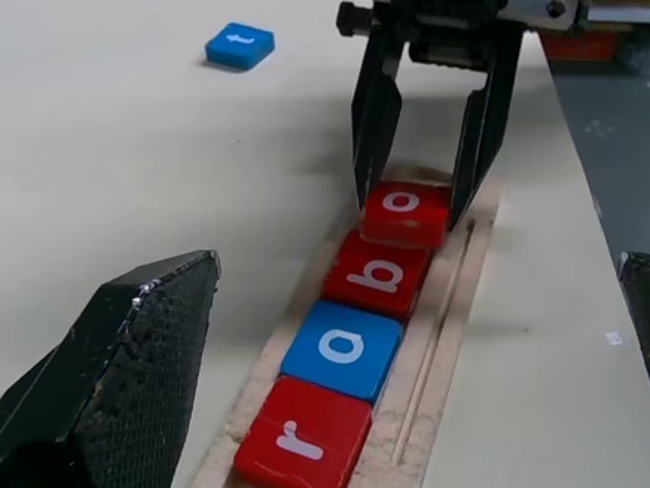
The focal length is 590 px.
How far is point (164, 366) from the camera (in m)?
0.08
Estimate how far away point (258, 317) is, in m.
0.21
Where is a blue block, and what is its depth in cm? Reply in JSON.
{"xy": [344, 347], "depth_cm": 18.7}
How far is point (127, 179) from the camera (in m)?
0.26
